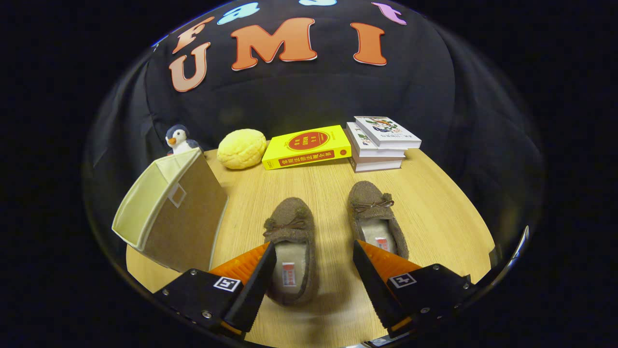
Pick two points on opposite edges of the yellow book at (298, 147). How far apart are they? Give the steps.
Physical span ≈ 26.7 cm
Edges: (264, 153), (348, 140)
Span in pixels = sqrt((348 - 264)^2 + (153 - 140)^2) = 85 px
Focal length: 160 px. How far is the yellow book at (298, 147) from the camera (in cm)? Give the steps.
Distance from the camera = focal length * physical span / span in pixels = 160 * 26.7 / 85 = 50.3 cm
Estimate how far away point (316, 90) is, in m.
0.570
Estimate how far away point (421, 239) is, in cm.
24.0
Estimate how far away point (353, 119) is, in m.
0.669
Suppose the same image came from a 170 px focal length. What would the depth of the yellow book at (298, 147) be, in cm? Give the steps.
Distance from the camera = focal length * physical span / span in pixels = 170 * 26.7 / 85 = 53.4 cm
